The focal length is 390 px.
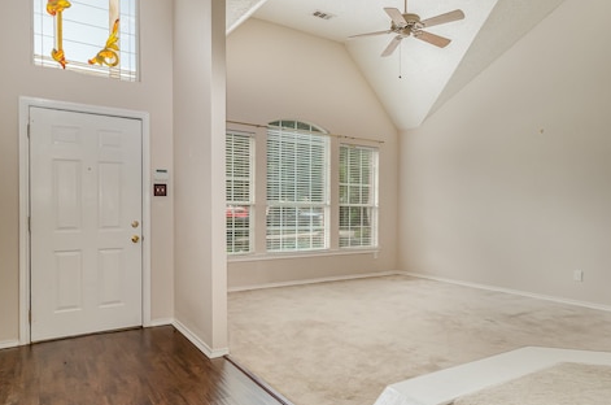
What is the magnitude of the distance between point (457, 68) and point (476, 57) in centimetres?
28

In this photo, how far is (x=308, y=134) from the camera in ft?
21.3

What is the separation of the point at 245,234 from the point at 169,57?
2.73m

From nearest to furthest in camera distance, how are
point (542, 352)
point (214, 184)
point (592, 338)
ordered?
point (542, 352) < point (214, 184) < point (592, 338)

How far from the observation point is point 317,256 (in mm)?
6534

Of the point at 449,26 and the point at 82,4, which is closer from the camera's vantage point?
the point at 82,4

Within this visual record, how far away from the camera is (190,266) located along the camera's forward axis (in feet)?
11.7

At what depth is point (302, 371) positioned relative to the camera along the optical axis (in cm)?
283

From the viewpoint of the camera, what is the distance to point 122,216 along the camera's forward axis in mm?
3759

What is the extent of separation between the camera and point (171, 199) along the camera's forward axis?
13.2 ft

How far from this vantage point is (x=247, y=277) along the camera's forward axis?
581cm

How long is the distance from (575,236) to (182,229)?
187 inches

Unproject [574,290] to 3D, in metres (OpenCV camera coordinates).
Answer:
(3.39, 1.12, 5.03)

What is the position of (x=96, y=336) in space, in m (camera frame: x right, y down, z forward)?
(-1.93, 1.24, 3.51)

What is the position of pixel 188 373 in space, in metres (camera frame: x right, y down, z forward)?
(-0.85, 1.24, 2.76)

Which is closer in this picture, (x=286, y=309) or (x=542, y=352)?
(x=542, y=352)

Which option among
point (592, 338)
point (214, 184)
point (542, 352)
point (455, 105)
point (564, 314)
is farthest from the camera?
point (455, 105)

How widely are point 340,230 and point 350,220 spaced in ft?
0.98

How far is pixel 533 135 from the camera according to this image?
5.49 metres

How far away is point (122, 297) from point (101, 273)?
1.03 ft

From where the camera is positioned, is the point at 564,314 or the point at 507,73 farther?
the point at 507,73

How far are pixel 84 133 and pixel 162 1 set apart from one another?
5.13 feet

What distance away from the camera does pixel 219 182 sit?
314 cm
